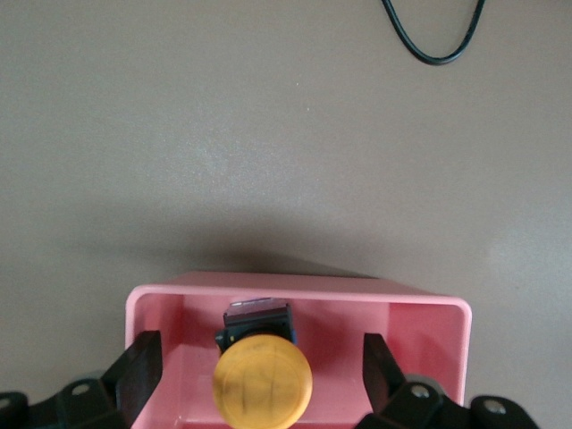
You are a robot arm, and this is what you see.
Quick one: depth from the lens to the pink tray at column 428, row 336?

about 17.7 cm

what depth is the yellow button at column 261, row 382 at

about 13.0 cm

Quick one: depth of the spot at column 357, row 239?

about 21.5 cm

